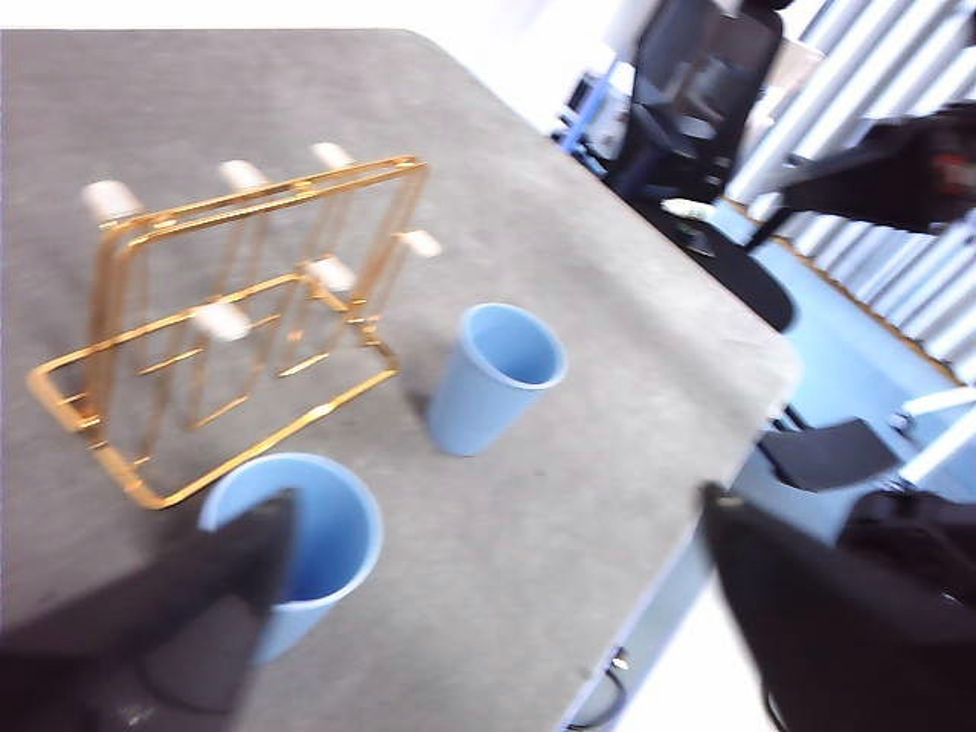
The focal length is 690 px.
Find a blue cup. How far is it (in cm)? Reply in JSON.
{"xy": [507, 359], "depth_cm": 54.7}
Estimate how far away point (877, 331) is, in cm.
307.7
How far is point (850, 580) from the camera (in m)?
0.092
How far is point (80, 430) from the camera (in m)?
0.436
